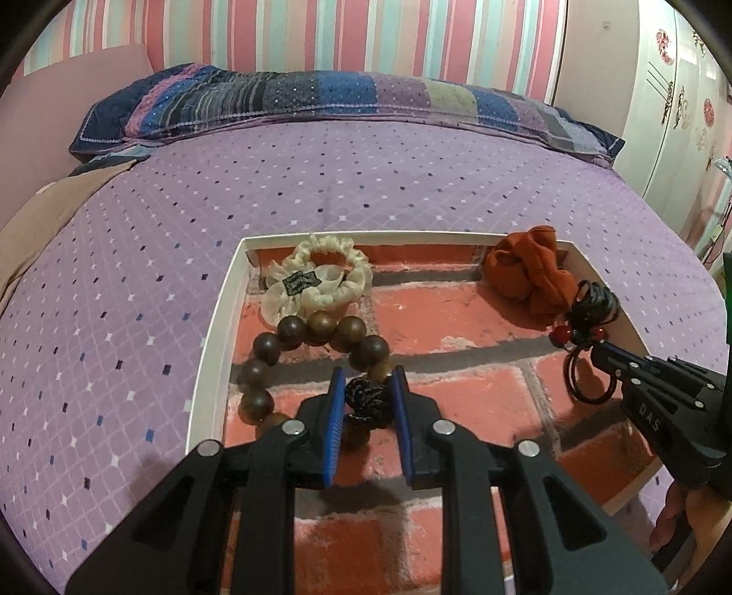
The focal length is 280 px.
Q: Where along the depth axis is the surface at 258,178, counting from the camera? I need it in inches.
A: ~14.5 in
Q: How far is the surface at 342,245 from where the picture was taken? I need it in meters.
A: ~0.214 m
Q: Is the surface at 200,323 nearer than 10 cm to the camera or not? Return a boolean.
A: False
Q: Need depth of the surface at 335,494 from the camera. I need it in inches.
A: ~4.7 in
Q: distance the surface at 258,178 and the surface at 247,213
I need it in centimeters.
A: ~10.6 cm
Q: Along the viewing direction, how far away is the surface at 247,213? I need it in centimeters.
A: ~30.0 cm
